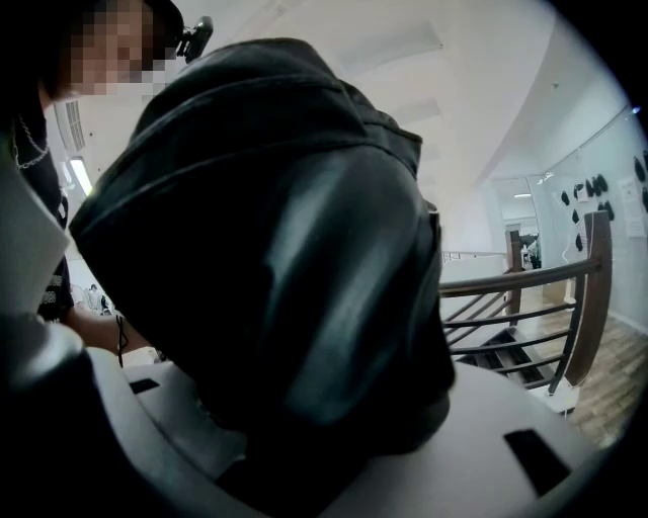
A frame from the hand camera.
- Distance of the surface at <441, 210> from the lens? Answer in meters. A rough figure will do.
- 4.11 m
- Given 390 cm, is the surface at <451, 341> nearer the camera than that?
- yes
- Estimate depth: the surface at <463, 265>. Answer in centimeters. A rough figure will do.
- 161 cm
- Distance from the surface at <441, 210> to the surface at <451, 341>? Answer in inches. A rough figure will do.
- 167 in
